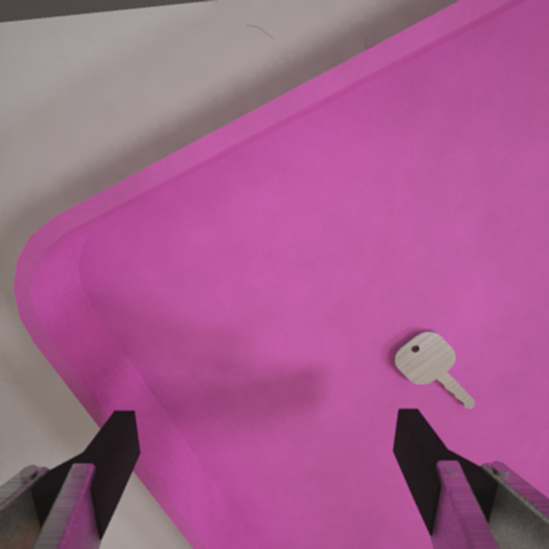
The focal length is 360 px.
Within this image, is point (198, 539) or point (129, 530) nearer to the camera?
point (198, 539)

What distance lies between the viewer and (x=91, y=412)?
0.491 feet

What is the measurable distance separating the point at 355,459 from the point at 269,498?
0.184 feet

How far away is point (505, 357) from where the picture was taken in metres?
0.176

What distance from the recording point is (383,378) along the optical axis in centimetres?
18.1

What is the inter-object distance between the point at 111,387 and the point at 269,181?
114 millimetres

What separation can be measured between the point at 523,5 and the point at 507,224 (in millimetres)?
81

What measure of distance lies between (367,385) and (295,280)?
0.068 meters

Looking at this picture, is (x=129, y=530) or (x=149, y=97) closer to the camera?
(x=149, y=97)

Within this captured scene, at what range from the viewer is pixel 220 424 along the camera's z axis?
19.1 cm

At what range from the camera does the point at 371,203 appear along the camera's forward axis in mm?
153

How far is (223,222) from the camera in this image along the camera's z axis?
0.514 ft

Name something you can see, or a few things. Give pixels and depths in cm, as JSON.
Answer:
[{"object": "key", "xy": [429, 362], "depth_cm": 17.3}, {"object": "tray", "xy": [322, 288], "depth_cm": 16.6}]

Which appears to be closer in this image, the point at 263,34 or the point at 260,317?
the point at 263,34

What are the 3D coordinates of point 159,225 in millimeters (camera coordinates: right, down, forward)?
(-51, -21, 158)

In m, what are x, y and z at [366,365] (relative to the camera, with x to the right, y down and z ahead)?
(0.046, 0.045, 0.178)

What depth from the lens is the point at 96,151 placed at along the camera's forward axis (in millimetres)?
151

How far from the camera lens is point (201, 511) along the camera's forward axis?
0.598ft
